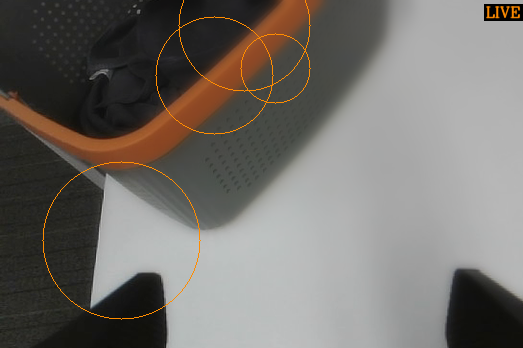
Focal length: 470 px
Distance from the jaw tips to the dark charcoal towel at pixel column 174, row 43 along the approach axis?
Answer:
16.0 inches.
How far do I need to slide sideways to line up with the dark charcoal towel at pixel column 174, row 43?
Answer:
Left 5.1 inches.
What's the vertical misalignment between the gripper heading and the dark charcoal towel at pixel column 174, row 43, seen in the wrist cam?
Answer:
Up 1.2 inches.
